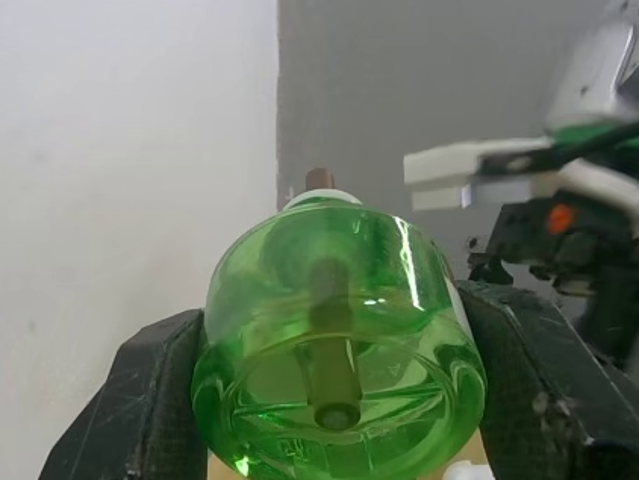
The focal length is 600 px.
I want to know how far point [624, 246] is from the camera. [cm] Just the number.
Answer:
25.3
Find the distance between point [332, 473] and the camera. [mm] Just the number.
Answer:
89
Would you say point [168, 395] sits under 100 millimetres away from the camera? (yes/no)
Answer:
Yes
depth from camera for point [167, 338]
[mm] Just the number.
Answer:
84
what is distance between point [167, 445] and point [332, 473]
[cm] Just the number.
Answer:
3.0
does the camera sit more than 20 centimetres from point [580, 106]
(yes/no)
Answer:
Yes
